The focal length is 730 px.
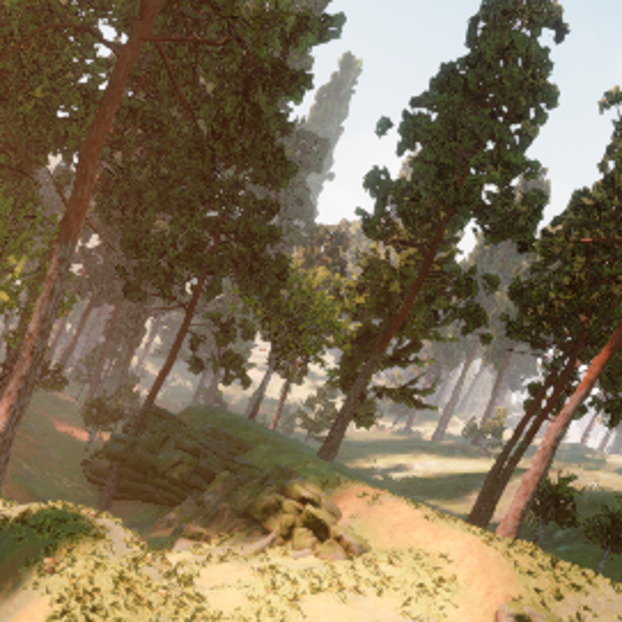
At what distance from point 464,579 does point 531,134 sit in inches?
985

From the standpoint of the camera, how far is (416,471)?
6977 centimetres

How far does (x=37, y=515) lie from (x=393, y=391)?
3617 centimetres

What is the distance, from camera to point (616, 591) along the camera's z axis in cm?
2907

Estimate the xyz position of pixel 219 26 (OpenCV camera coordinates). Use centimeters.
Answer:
(-533, -1530, 4149)

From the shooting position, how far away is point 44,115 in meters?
43.0

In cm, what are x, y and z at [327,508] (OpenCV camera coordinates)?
(59, 936, 3411)

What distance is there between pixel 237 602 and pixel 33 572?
27.2 ft

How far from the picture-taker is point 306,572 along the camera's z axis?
29.4 meters

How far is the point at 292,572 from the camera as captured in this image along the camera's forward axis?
2968cm

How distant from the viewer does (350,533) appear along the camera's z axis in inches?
1244

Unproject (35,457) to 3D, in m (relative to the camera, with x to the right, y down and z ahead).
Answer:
(-19.79, 10.60, 49.44)

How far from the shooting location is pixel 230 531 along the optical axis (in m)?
36.2

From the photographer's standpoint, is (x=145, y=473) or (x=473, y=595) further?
(x=145, y=473)

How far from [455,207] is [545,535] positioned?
22420mm

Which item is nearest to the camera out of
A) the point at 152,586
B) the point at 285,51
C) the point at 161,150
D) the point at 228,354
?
the point at 152,586

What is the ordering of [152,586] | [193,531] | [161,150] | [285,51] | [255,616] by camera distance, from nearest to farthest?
[152,586], [255,616], [193,531], [285,51], [161,150]

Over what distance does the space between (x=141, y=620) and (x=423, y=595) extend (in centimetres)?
1189

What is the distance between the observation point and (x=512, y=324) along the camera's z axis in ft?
138

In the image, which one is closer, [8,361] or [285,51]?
[285,51]

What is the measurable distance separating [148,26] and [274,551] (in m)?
28.0

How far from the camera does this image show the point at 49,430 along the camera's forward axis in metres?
59.5

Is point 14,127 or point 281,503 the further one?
point 14,127
